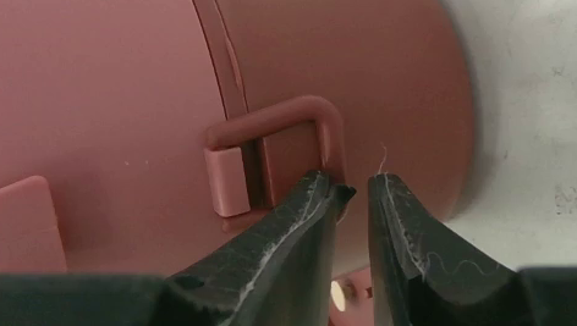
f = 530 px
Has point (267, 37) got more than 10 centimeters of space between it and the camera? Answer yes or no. Yes.
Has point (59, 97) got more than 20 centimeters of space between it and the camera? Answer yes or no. No.
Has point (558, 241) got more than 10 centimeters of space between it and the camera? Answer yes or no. Yes.
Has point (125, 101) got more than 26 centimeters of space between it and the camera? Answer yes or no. No.
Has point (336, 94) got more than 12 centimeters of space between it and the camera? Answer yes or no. Yes.
